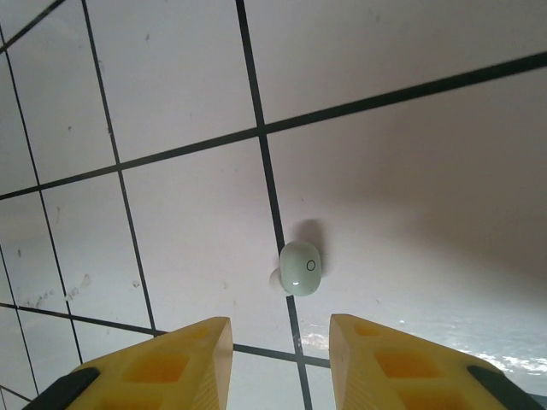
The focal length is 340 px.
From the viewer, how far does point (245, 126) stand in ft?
0.46

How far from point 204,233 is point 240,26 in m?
0.09

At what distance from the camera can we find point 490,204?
10.1cm

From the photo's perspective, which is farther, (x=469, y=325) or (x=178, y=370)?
(x=469, y=325)

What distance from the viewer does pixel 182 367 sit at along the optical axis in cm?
7.2

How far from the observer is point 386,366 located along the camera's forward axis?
0.07 metres

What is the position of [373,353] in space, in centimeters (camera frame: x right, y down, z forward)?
(2.1, 3.0, 6.9)

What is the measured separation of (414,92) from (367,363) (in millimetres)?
83

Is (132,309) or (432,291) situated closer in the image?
(432,291)

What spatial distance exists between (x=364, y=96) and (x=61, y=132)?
0.648 ft

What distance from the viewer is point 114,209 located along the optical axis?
20.1 centimetres

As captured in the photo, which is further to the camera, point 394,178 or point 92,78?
point 92,78

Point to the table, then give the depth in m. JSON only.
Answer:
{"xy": [170, 128], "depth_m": 0.165}

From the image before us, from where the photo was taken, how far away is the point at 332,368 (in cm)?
8.9

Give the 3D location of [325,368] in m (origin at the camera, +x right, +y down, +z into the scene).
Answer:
(0.022, 0.067, 0.141)

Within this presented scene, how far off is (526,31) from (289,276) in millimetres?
102

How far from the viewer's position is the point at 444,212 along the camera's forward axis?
0.11m

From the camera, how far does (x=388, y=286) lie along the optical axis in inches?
4.78
